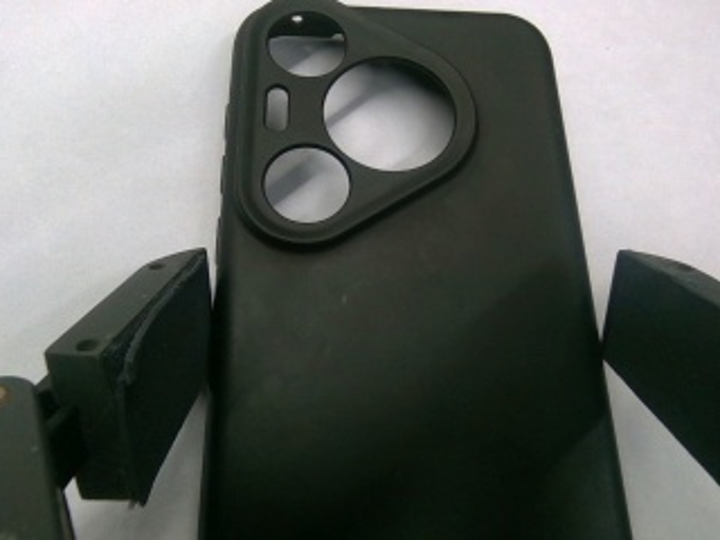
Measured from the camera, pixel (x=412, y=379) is 87 mm away.
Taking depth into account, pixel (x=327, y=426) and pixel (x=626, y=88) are 116 mm apart.
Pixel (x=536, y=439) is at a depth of 85 mm.
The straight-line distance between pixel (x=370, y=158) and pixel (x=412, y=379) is 54 mm.
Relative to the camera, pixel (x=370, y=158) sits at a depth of 116 mm.
